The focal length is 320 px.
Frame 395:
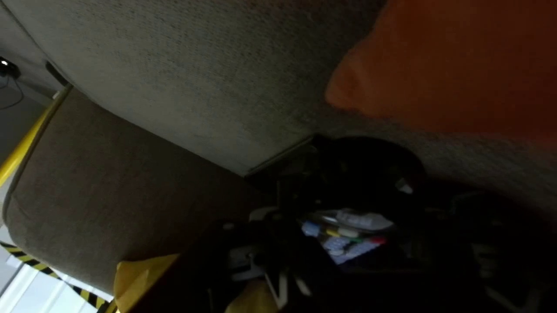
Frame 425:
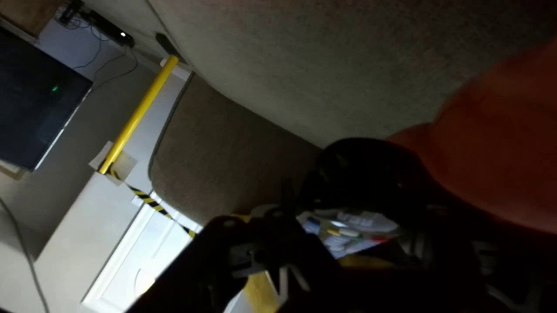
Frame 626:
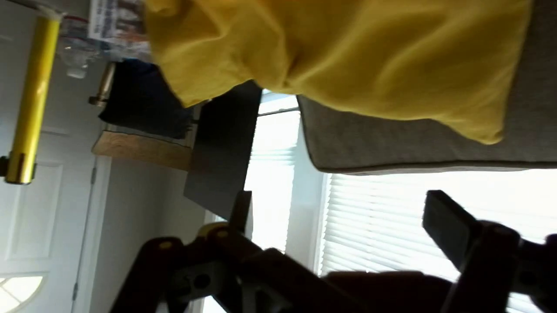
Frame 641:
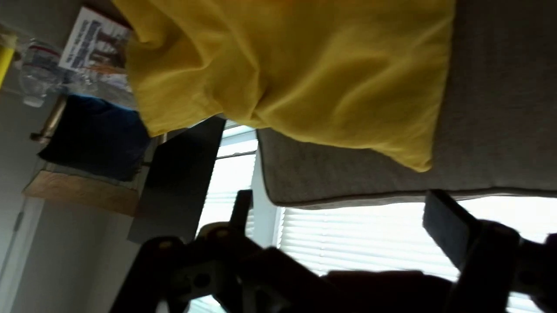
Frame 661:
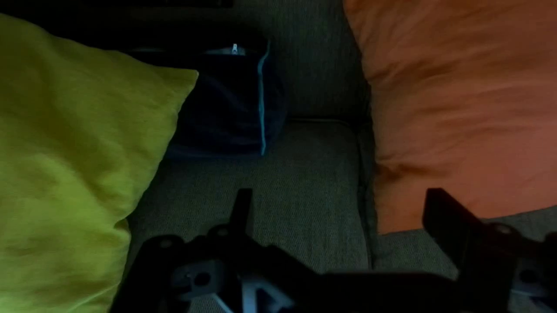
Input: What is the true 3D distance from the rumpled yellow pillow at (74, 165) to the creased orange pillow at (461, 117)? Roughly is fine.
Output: 0.38m
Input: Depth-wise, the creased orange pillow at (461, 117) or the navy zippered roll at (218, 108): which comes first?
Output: The creased orange pillow
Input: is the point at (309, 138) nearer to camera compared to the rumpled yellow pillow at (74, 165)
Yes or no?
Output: No
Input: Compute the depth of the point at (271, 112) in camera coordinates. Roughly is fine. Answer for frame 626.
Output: 1.37m
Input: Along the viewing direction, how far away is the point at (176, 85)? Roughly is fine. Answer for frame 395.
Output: 0.26m
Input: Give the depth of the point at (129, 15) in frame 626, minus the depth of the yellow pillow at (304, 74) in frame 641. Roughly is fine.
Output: 0.13m
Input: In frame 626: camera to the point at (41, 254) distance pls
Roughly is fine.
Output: 2.10m
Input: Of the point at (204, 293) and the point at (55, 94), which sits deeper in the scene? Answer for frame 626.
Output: The point at (55, 94)
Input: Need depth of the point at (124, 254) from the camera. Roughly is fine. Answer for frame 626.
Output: 2.46m
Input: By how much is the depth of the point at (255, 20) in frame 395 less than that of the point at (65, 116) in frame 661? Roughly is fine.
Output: 0.14m
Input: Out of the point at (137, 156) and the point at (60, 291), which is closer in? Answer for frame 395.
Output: The point at (137, 156)
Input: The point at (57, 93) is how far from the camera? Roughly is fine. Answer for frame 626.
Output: 2.00m
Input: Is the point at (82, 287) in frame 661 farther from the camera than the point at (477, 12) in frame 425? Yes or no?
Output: Yes
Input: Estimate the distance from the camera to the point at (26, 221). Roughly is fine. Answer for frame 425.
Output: 2.74m
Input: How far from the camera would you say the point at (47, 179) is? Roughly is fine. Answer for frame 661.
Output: 0.28m
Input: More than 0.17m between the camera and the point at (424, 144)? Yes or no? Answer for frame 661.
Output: Yes
